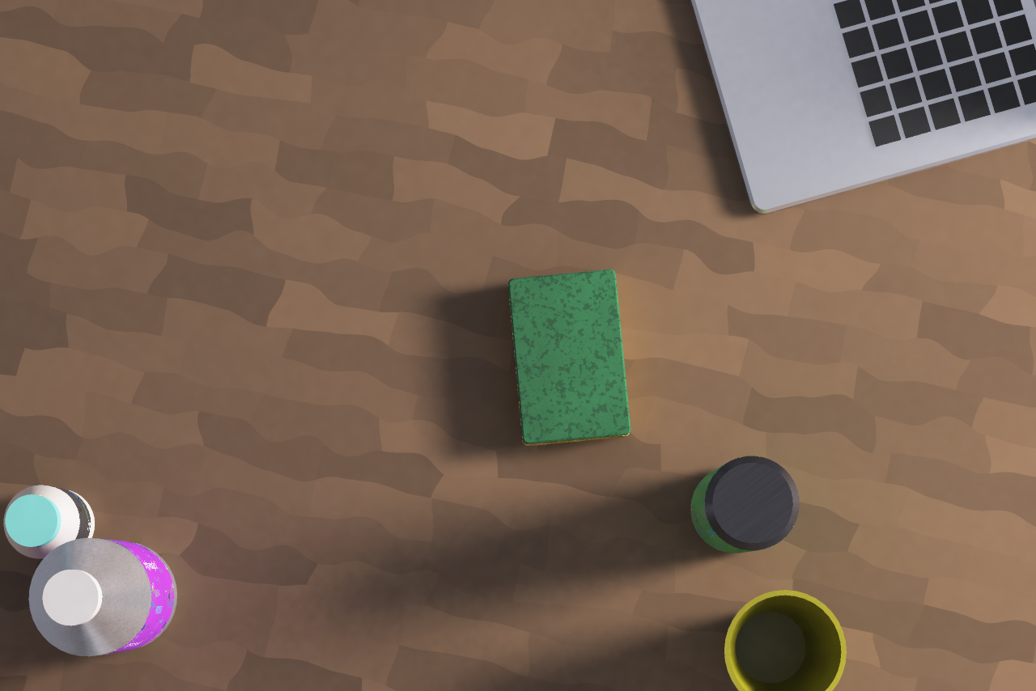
(1) distance camera the bottle at [102, 596]
(in m)
Solution: Somewhere near 1.46 m.
(2) What depth would a depth sensor at the camera report for the sponge at [569, 358] (m)?
Solution: It's 1.62 m away.
(3) How far away from the viewer does the can at [745, 505] sit (m)?
Solution: 1.51 m from the camera.
(4) I'd like the distance from the camera to the point at [590, 279]. (in m)
Solution: About 1.62 m.
(5) Are the camera and the point at [558, 299] separated by more than 2 m? Return a boolean.
Solution: False
